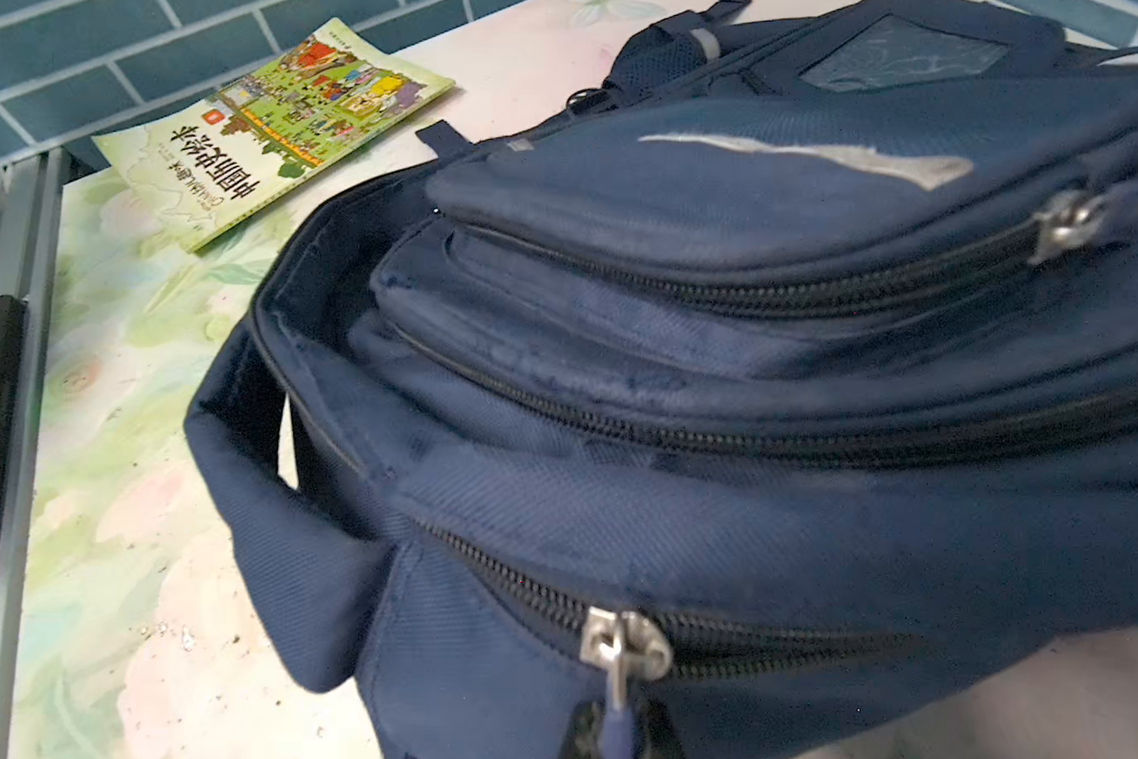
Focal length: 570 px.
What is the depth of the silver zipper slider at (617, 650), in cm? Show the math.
Physical span ≈ 1.1 cm
Endpoints: (592, 665), (658, 628)
Span in pixels = √((658 − 592)² + (665 − 628)²) = 76 px
Depth = focal length × physical span / span in pixels = 570 × 1.1 / 76 = 8.2 cm
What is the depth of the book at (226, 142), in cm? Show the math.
Physical span ≈ 23.0 cm
Endpoints: (140, 197), (375, 48)
Span in pixels = √((375 − 140)² + (197 − 48)²) = 278 px
Depth = focal length × physical span / span in pixels = 570 × 23.0 / 278 = 47.2 cm
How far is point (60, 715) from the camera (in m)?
0.232
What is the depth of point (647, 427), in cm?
11.6
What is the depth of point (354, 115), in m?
0.458
